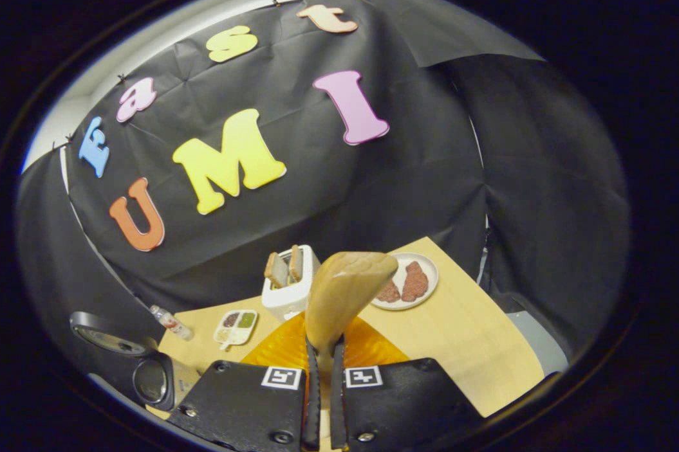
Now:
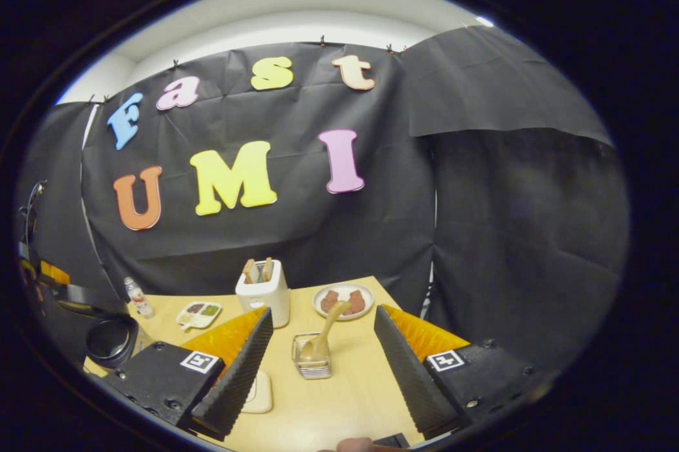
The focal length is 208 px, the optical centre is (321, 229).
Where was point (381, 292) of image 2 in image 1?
[441, 257]
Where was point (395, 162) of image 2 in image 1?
[414, 97]
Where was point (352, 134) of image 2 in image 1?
[354, 74]
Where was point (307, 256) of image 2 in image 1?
[343, 227]
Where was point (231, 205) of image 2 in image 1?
[235, 192]
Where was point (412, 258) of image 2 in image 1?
[463, 204]
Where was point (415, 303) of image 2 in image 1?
[473, 256]
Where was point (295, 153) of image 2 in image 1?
[292, 110]
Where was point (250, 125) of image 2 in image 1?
[225, 98]
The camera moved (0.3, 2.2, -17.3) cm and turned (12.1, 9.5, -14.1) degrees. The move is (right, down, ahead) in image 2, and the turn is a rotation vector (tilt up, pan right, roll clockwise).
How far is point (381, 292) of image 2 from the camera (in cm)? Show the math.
In image 1: (441, 257)
Lens distortion: too large to triangulate
Depth ≈ 68.1 cm
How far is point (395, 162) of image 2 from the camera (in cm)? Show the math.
In image 1: (414, 97)
Lens distortion: too large to triangulate
Depth ≈ 88.2 cm
